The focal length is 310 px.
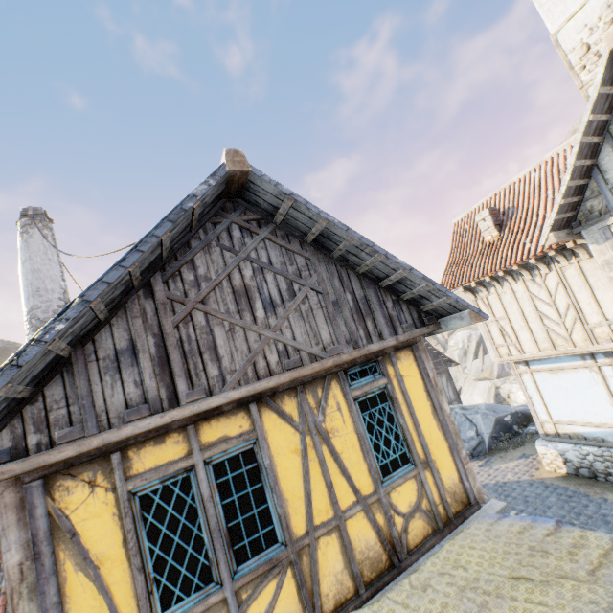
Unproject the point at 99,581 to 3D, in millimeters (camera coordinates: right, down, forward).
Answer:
(-2026, 2690, 2994)

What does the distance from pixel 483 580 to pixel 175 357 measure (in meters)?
4.37

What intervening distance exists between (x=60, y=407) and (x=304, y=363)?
8.93ft

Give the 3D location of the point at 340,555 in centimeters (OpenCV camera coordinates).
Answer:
(44, 322, 397)

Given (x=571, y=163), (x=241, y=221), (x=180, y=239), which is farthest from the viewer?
(x=571, y=163)

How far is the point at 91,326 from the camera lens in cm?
327

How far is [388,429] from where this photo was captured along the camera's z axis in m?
4.79

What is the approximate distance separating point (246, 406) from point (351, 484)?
73.0 inches

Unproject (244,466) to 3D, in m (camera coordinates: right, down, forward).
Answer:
(-0.77, 2.00, 3.83)

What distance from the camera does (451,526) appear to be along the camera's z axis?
469cm

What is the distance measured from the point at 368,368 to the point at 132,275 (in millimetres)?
3584

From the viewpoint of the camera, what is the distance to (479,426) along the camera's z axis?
46.7 ft

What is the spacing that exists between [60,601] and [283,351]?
3.19m

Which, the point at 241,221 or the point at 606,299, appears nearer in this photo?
the point at 241,221

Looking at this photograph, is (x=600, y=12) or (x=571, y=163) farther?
(x=600, y=12)

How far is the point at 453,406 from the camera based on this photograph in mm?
16344

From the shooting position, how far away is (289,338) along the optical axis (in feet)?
14.1

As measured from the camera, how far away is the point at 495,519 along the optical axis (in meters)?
4.43

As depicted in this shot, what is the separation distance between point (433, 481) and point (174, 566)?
12.3 feet

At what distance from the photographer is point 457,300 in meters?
4.93

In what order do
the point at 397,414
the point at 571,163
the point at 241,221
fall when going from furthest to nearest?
the point at 571,163 > the point at 397,414 > the point at 241,221

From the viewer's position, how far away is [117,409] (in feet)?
10.7

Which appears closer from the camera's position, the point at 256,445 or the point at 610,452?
the point at 256,445
